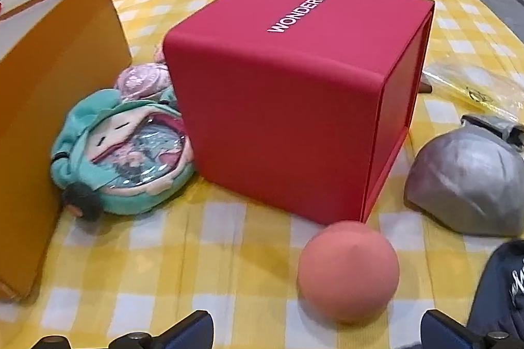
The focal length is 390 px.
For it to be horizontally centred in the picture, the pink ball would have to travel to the left.
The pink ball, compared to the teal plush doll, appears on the right side in the image.
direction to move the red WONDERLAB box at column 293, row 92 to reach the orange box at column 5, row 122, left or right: left
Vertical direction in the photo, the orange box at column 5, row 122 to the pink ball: down.
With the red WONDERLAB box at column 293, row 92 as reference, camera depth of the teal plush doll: farther.
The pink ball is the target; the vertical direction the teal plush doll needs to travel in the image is down.
